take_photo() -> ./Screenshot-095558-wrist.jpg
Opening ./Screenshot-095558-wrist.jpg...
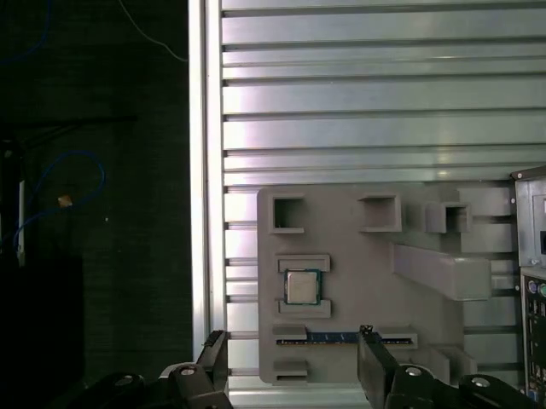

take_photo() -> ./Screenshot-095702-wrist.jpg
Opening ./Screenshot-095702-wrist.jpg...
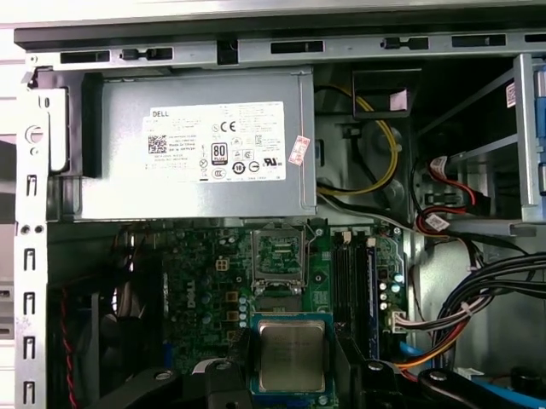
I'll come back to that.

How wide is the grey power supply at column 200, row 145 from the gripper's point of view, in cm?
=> around 8cm
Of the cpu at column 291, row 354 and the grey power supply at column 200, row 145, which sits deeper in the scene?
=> the grey power supply
